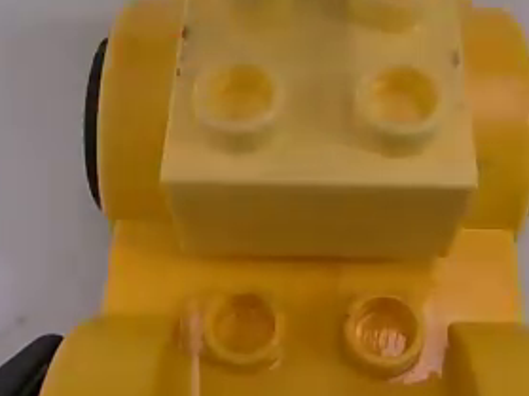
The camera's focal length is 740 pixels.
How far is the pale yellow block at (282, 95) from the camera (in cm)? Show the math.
Real size ≈ 3.3 cm
Opposite edges: (171, 92), (467, 101)
Size in the image = √((467 - 171)² + (101 - 92)²) = 296 px
Depth = focal length × real size / size in the image = 740 × 3.3 / 296 = 8.2 cm
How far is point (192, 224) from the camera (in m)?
0.086
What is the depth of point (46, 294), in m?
0.108
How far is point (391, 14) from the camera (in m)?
0.086
